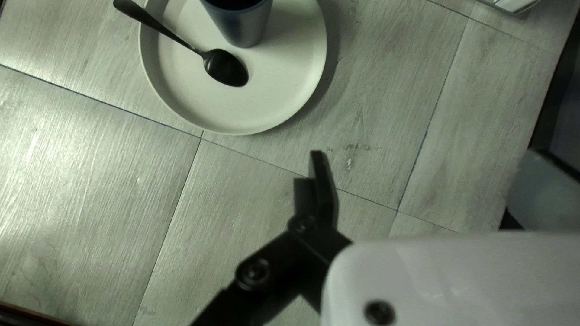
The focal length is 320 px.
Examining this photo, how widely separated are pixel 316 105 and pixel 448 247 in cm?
40.3

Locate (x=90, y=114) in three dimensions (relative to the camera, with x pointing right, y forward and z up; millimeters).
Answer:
(-268, 448, 64)

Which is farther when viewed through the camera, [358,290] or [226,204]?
[226,204]

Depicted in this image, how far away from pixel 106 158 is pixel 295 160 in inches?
10.36

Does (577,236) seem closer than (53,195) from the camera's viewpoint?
Yes

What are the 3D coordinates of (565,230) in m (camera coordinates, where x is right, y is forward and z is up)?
(0.101, 0.117, -0.025)

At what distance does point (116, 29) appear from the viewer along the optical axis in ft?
1.47

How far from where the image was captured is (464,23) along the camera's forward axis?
48.4cm

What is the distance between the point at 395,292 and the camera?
0.07 meters

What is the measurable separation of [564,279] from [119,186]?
482 millimetres

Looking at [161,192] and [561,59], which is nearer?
[161,192]

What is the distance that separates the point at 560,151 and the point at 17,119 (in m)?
0.81

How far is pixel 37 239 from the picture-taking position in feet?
1.47

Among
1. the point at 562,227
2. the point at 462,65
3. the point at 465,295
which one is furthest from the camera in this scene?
the point at 462,65

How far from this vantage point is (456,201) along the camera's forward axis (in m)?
0.49

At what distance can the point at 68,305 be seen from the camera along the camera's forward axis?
45.3 cm

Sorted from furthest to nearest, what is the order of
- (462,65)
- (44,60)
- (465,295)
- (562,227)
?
1. (462,65)
2. (44,60)
3. (562,227)
4. (465,295)

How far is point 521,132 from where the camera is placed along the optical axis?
49.5 centimetres

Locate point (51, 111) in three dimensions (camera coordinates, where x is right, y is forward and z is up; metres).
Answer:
(-0.320, 0.444, 0.068)

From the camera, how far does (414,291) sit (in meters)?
0.07

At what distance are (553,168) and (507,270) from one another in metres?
0.08

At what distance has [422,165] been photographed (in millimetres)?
485

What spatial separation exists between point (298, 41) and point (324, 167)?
37.2cm
